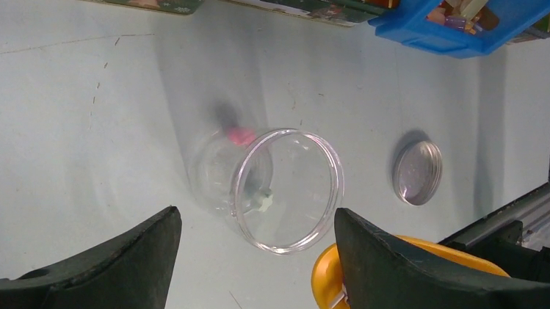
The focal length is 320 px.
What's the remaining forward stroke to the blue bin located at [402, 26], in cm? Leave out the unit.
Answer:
21.4
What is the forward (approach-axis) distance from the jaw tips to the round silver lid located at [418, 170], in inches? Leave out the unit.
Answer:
7.5
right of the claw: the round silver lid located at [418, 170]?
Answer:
yes
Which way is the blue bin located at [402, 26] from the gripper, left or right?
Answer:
right
